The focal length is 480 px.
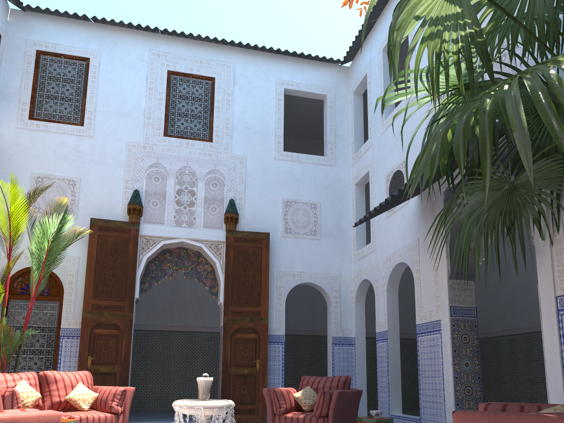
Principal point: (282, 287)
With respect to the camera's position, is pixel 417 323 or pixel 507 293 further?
pixel 507 293

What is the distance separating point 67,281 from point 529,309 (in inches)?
273

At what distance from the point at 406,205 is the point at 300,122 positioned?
170 inches

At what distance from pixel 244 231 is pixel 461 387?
3.35 m

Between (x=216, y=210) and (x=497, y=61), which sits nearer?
(x=497, y=61)

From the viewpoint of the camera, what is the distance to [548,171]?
2.89m

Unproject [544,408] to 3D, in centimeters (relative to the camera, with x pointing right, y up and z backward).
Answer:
(110, -51, -202)

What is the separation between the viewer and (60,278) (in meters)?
5.76

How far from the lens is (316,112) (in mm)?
8534

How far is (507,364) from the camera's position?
8286 mm

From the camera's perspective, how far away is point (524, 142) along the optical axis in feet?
5.25

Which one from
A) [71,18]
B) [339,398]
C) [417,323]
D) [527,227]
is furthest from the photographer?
[71,18]

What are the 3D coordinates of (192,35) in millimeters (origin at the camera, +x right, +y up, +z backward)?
(-1243, 3502, -6699)

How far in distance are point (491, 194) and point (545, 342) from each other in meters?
1.06

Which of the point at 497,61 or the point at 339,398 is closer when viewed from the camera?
the point at 497,61

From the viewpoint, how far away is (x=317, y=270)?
21.6 feet

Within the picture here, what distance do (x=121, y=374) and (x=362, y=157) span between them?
417cm

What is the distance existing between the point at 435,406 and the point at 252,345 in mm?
2432

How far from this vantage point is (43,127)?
602 cm

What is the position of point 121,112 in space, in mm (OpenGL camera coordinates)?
(-2089, 2286, -6300)

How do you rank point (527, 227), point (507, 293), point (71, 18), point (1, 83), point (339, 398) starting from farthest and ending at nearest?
1. point (507, 293)
2. point (71, 18)
3. point (1, 83)
4. point (339, 398)
5. point (527, 227)

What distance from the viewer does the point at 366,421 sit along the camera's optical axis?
3982 mm

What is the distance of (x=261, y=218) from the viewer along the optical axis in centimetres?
651
